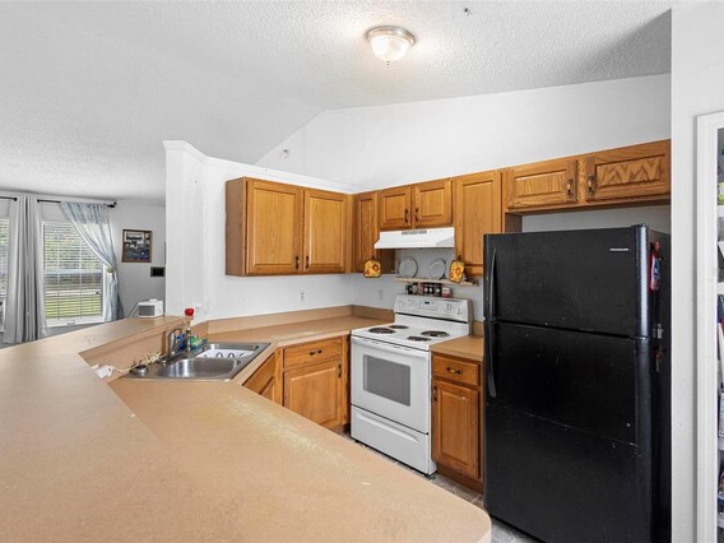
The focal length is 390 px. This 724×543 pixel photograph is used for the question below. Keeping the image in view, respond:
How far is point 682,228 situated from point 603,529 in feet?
4.51

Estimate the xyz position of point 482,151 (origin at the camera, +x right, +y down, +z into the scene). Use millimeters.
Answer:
(942, -946, 3066)

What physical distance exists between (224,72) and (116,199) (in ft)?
14.1

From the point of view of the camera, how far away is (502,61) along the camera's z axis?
236cm

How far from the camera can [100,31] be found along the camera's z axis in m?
2.29

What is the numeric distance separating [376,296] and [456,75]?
2.01m

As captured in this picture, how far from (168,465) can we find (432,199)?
8.83ft

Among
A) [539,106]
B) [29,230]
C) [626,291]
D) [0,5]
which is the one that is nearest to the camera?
[626,291]

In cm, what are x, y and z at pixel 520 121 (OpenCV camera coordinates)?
(115, -109, 285)

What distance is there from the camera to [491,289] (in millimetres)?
2144

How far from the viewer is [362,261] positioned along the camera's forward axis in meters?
3.55

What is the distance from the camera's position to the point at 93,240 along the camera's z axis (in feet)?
19.0

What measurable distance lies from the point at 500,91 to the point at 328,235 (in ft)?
5.77

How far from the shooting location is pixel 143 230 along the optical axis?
6.32m

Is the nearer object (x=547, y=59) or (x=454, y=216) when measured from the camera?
(x=547, y=59)

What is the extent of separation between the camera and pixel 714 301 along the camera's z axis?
1.61m

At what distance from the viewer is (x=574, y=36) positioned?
1985 millimetres

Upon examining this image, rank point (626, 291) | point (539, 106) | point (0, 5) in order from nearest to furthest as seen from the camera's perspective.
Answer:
1. point (626, 291)
2. point (0, 5)
3. point (539, 106)

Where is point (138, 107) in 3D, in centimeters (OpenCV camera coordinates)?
(-189, -138, 320)

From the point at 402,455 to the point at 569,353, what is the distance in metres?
1.42

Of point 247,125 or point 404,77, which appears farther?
point 247,125

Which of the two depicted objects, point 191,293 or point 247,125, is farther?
point 247,125

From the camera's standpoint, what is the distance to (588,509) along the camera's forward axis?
5.93ft
